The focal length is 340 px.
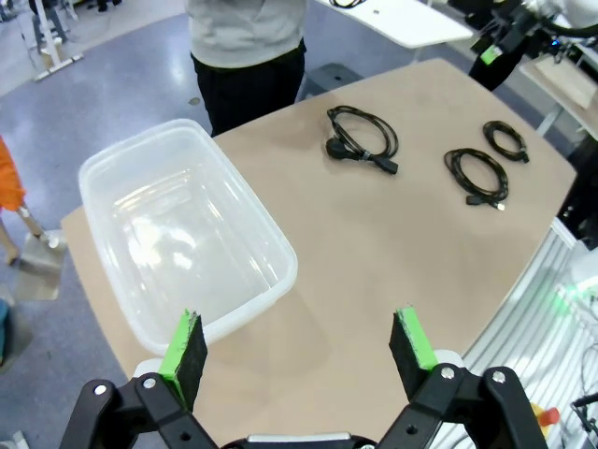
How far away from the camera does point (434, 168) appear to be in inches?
26.58

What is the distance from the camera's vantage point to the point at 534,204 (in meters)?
0.667

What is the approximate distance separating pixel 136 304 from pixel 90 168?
22.1 cm

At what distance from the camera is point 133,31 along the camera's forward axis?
101.42 inches

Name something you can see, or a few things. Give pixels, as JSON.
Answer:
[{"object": "cables", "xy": [362, 135]}, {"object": "clear plastic container", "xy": [280, 271]}]

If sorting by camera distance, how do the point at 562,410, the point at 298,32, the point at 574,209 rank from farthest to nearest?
1. the point at 574,209
2. the point at 298,32
3. the point at 562,410

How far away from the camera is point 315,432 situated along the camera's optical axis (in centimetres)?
39.5

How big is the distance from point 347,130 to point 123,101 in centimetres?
195.9

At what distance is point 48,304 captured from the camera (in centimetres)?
126.1

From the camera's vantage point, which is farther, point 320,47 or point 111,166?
point 320,47

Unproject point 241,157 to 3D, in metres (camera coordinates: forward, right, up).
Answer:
(0.629, -0.106, 0.140)

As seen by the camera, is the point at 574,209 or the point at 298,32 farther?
the point at 574,209

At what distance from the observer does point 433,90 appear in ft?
2.788

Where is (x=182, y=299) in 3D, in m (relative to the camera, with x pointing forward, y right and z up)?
(0.470, -0.167, -0.099)

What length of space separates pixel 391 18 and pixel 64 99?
2290 mm

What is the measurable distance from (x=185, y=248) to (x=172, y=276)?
5.1 cm

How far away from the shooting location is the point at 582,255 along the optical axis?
753 mm

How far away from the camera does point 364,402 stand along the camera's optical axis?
1.384ft
